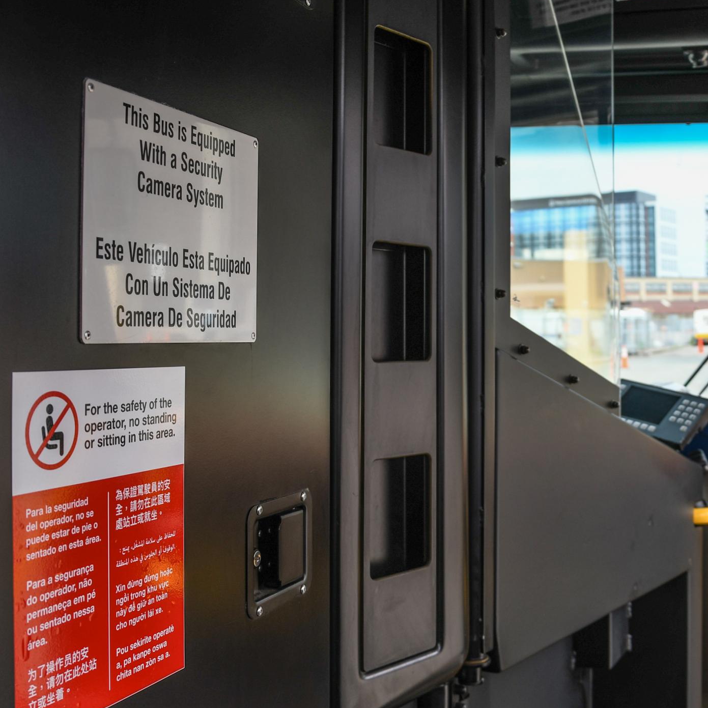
1. Say whether the surface at (153, 96) sits closer to the lens than the surface at (382, 437) does. Write 1 for yes and 0 for no.
1
2. Say whether the surface at (35, 415) sits closer to the lens than the surface at (561, 455) does. Write 1 for yes and 0 for no.
1
3. How far is the surface at (35, 415) located from the black vent slot in panel at (401, 91)?
It's about 0.69 m.
4. depth from camera for the black vent slot in panel at (401, 91)
It's roughly 2.03 m from the lens.
5. how far between the surface at (561, 455) and the surface at (382, 437)
Roughly 0.37 m in a straight line.
